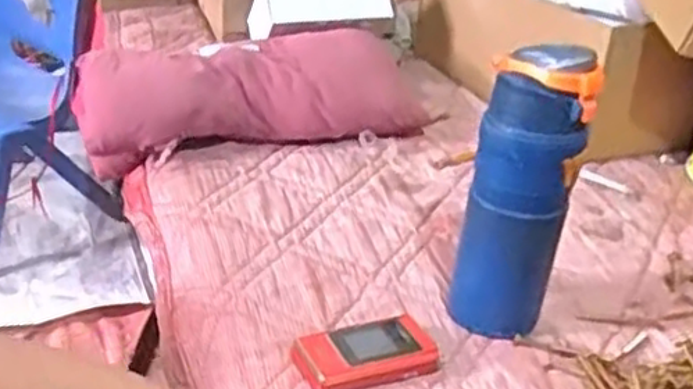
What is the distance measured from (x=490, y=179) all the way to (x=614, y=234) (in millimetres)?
259

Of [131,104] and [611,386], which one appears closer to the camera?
[611,386]

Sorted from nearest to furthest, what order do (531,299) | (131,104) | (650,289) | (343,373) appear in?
1. (343,373)
2. (531,299)
3. (650,289)
4. (131,104)

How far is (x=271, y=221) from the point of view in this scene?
0.813 metres

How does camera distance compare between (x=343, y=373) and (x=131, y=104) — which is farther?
(x=131, y=104)

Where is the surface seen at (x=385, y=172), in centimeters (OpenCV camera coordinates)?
(3.9, -2.2, 92.8)

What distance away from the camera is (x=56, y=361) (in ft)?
1.114

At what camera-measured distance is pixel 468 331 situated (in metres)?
0.706

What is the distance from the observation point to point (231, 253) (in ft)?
2.503

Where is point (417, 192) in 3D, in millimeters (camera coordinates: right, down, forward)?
(70, -1, 897)

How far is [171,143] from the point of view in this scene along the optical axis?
902 mm

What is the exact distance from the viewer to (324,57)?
1.013 meters

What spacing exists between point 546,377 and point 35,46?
1246mm

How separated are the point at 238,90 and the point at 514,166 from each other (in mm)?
389

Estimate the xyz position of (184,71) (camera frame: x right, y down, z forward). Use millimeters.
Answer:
(-181, -135, 932)

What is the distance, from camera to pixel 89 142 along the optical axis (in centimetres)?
86.4

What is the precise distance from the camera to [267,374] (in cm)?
62.8

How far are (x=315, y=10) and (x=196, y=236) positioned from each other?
0.422m

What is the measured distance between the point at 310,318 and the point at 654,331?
0.280 metres

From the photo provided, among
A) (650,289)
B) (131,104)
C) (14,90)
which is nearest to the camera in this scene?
(650,289)

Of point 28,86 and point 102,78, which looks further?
point 28,86

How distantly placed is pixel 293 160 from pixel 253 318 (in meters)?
0.276

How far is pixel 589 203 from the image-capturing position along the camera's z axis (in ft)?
2.970
